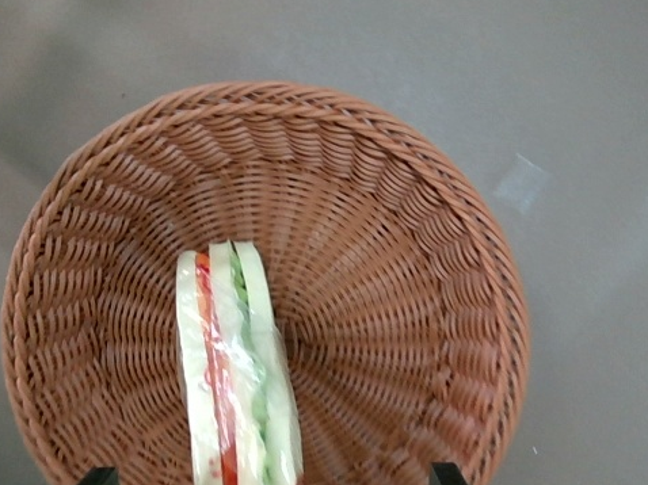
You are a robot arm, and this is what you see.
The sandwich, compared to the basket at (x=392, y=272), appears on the left side in the image.
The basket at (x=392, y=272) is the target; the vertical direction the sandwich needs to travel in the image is up.
